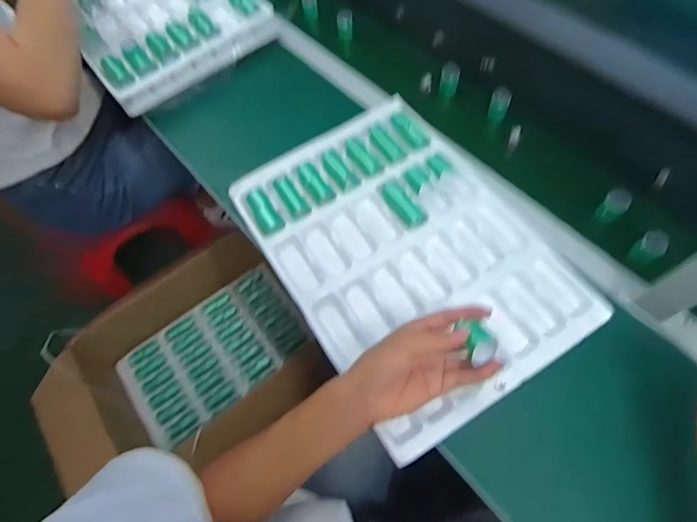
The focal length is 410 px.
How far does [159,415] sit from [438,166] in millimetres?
880

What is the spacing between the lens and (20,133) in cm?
68.9

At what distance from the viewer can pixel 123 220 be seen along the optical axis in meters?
0.903

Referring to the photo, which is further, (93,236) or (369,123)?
(93,236)

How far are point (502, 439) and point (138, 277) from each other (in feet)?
3.354

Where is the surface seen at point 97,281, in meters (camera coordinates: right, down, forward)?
(-0.653, 0.053, 1.075)

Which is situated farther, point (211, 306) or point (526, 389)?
point (211, 306)

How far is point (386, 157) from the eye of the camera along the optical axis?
627 millimetres

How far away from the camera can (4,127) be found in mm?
666

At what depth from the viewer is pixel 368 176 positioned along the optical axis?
61.5 centimetres

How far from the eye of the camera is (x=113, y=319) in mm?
1002

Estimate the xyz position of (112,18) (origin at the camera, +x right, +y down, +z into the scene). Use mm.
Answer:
(-439, -453, 765)

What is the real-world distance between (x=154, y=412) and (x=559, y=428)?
900 mm

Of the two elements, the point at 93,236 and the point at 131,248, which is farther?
the point at 131,248

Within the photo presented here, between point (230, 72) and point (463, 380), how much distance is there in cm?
65.6

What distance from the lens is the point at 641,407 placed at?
47.9cm

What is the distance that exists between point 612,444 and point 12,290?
184.3 centimetres

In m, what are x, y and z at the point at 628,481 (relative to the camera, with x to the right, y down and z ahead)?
(0.321, 0.253, 0.470)

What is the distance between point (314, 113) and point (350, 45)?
151 millimetres

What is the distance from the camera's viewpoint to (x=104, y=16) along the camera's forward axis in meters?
0.765

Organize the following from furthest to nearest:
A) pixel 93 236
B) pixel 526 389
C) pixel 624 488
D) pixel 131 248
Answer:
pixel 131 248
pixel 93 236
pixel 526 389
pixel 624 488

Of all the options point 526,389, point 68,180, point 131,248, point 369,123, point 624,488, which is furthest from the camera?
point 131,248

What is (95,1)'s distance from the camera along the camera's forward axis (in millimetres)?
790
